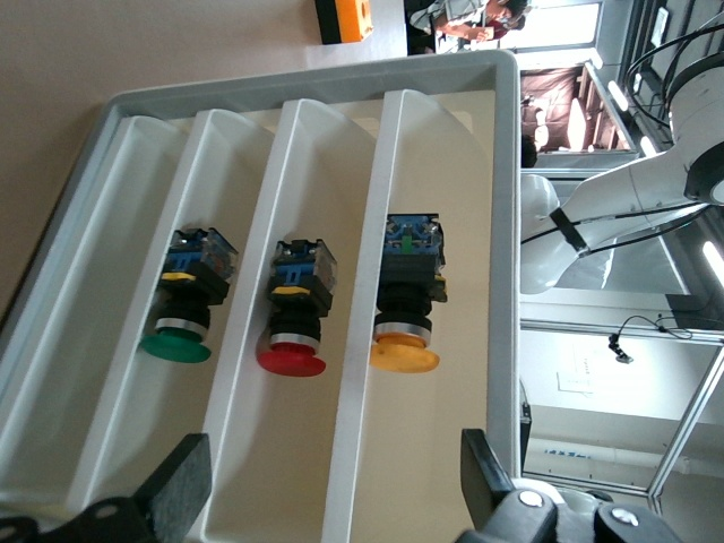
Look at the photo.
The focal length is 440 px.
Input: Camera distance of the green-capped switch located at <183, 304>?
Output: 25.2cm
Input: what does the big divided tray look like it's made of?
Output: Light-coloured plastic
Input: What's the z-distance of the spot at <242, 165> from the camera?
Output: 32.2cm
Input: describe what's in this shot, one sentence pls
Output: A wrist-camera view over a pale divided tray holding green, red and orange-yellow mushroom-head push buttons in separate slots, with dark gripper fingers at the bottom edge and a white robot arm in the background.
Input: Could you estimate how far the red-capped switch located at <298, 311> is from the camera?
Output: 25.2cm
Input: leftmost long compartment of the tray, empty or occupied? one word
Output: Empty
